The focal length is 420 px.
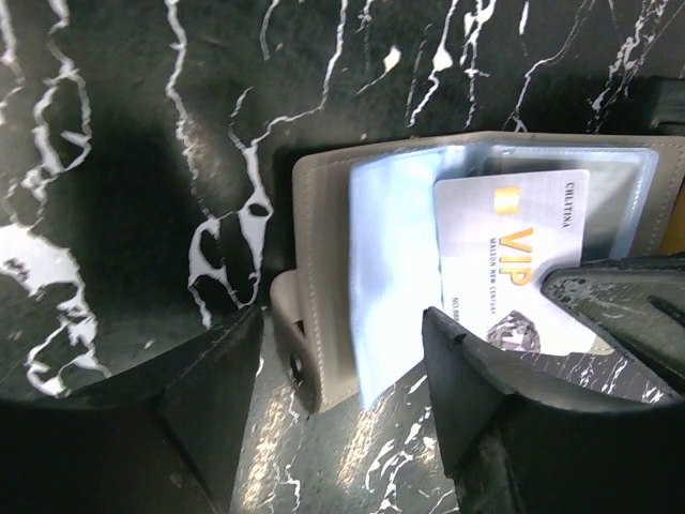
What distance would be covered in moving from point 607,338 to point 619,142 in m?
0.076

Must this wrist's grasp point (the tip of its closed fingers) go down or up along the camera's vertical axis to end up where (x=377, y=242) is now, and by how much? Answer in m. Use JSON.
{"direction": "up", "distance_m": 0.026}

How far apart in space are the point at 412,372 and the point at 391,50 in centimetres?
14.8

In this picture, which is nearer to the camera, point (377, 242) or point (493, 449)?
point (493, 449)

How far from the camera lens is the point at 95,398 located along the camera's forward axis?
0.064 m

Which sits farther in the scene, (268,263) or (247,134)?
(268,263)

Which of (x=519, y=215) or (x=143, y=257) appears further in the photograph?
(x=519, y=215)

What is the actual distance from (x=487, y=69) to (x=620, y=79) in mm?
87

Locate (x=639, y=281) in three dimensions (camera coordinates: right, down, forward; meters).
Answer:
(0.105, 0.007, 0.147)

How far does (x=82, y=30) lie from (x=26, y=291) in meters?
0.070

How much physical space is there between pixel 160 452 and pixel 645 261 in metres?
0.167

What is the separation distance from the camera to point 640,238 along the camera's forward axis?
175 millimetres

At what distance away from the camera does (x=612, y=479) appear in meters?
0.047

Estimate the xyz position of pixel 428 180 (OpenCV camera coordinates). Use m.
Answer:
(0.031, -0.030, 0.154)

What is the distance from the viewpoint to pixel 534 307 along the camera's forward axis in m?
0.176

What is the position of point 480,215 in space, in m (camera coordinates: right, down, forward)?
(0.052, -0.017, 0.160)

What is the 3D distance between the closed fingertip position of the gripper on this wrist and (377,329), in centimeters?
1.9

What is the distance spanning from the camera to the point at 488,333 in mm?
184

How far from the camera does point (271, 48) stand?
0.385ft

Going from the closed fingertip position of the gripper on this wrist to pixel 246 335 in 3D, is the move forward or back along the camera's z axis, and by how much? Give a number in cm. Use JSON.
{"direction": "back", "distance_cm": 2.6}

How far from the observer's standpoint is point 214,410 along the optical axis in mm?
95

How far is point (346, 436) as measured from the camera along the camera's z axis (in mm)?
208

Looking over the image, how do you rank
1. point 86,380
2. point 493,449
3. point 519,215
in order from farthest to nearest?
1. point 519,215
2. point 86,380
3. point 493,449

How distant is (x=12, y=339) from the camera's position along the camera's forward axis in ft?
0.383

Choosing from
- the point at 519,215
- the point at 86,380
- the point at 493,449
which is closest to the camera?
the point at 493,449

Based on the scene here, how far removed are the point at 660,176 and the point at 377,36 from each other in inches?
4.85

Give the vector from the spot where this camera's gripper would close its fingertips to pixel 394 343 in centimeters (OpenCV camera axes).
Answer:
(2.2, 1.4, 1.9)
